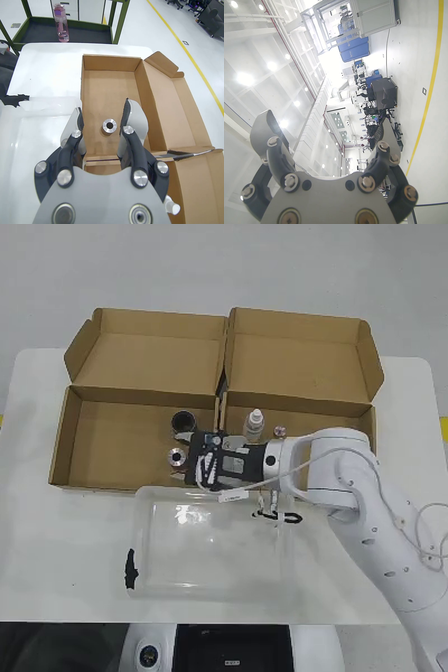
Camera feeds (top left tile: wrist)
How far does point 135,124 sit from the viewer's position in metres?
0.099

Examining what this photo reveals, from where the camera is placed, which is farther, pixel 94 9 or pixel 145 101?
pixel 94 9

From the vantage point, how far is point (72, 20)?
0.720m

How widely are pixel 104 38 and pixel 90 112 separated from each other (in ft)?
2.439

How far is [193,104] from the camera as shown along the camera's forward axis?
0.422 metres

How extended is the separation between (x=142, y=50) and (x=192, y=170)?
1.659ft

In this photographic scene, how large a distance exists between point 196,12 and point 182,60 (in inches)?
117.46

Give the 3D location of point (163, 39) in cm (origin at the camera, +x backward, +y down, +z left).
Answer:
(-171.9, -129.1, -91.1)

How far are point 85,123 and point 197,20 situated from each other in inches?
161.89

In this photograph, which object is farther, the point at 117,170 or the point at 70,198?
the point at 117,170

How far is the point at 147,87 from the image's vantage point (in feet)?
1.092

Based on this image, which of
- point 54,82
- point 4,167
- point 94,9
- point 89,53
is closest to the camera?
point 4,167

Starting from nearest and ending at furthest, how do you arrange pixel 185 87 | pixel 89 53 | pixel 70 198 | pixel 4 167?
pixel 70 198, pixel 4 167, pixel 89 53, pixel 185 87

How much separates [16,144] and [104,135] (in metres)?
0.244

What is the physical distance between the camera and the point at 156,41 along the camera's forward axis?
1.656 m

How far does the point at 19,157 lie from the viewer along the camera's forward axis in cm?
24.8

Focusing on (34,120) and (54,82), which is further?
(54,82)

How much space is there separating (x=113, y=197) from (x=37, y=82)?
1.362ft

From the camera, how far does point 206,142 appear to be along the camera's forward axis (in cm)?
37.0

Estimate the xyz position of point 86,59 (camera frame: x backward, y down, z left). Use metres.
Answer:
(-0.338, -0.181, 0.092)

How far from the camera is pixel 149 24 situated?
185.0 centimetres

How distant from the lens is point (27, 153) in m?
0.255

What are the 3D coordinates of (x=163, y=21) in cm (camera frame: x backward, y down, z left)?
(-202.6, -195.8, -112.6)
